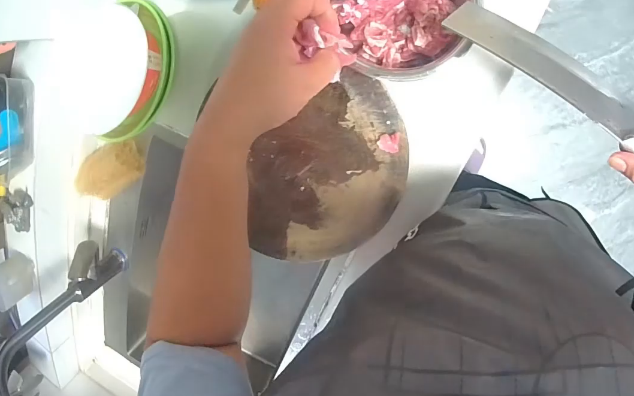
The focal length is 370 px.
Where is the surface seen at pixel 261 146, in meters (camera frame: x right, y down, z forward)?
(-0.075, -0.068, 0.484)

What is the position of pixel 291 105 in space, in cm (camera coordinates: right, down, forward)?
(-1.9, -6.8, 26.4)

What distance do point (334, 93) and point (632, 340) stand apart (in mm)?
390

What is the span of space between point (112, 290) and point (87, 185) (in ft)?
1.010

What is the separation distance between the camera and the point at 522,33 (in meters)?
0.258

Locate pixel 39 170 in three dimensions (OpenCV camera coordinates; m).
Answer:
(-0.461, -0.056, 0.481)

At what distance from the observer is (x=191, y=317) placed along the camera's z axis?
29.2cm

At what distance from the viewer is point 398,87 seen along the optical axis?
1.156 m

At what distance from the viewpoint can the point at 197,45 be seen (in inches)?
20.15

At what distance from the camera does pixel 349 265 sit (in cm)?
54.8

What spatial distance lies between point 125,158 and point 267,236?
268 millimetres

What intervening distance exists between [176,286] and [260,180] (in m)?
0.230

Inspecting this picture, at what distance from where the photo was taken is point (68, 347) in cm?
71.6

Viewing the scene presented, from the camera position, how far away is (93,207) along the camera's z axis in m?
0.640

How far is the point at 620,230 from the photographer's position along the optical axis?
3.604 feet

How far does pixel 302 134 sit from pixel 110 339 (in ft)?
2.346

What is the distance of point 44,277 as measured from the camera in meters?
0.577
